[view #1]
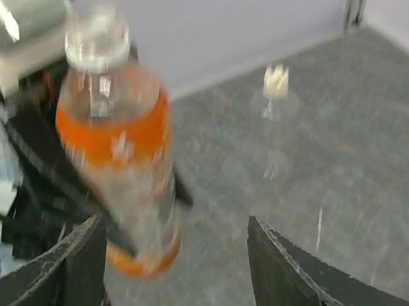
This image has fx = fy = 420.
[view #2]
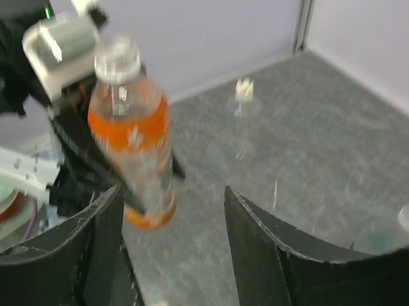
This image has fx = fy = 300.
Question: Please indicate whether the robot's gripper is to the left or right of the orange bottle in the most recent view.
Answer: right

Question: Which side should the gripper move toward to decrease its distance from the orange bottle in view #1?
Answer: left

